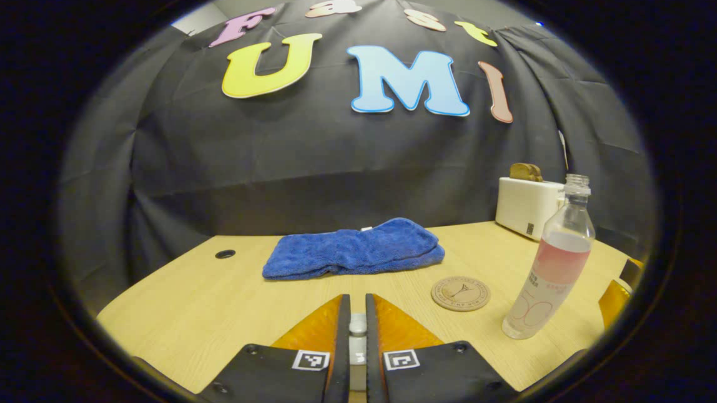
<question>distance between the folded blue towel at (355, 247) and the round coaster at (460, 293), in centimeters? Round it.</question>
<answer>22 cm</answer>
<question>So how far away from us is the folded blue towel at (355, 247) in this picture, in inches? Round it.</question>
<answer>Approximately 15 in.</answer>
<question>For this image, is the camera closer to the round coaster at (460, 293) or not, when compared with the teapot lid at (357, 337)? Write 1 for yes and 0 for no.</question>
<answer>0</answer>
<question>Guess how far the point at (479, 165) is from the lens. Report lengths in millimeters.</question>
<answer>Maybe 573 mm.</answer>
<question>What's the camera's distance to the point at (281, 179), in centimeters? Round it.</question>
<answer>It's 53 cm away.</answer>
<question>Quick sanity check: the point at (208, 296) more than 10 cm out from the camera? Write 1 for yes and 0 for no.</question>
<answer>1</answer>
